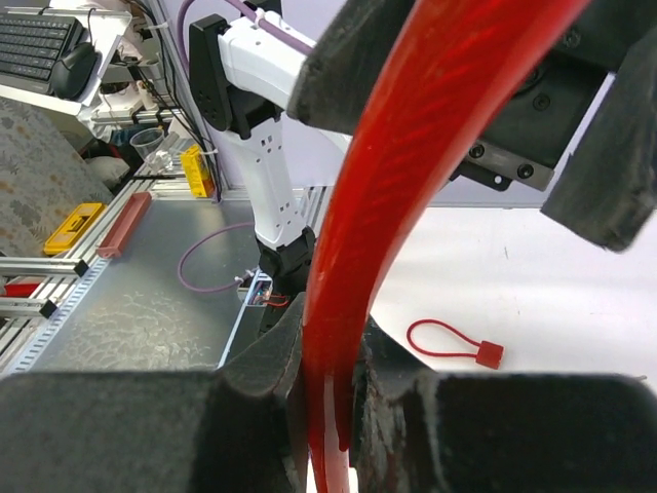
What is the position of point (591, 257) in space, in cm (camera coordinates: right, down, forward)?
(44.9, 1.1, 68.8)

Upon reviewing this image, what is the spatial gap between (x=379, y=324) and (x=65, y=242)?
1968mm

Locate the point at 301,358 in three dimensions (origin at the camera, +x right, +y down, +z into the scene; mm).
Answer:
(-7, 23, 88)

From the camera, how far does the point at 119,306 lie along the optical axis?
749mm

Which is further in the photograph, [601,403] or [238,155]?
[238,155]

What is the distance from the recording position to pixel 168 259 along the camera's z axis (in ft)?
2.710

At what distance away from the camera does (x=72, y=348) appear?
69.2cm

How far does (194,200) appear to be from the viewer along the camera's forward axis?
3.161 ft

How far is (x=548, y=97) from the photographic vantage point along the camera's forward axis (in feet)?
0.508

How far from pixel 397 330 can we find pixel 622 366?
1.023 feet

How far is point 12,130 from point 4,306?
166.3cm

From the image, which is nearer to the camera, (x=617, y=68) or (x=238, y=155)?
(x=617, y=68)

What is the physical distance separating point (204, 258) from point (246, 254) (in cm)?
8.8

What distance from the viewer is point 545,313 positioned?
62.3cm

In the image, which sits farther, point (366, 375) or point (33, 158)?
point (33, 158)

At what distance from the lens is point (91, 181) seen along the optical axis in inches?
94.80

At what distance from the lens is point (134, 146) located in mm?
1112
